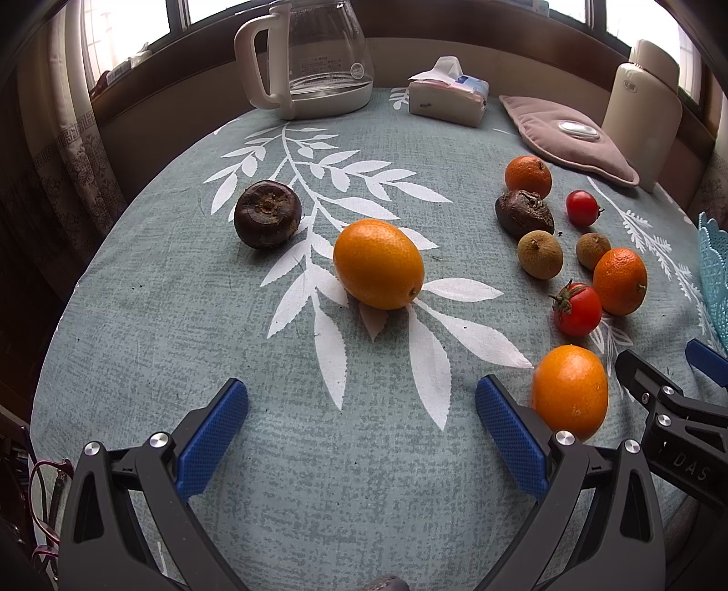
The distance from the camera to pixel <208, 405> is 84 mm.
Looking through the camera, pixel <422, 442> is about 96 mm away.
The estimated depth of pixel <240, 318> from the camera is 133 mm.
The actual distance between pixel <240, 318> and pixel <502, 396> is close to 124 mm.
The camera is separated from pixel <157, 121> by 463 mm.
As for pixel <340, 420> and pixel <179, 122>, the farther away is pixel <179, 122>.
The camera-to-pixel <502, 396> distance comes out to 89 mm.
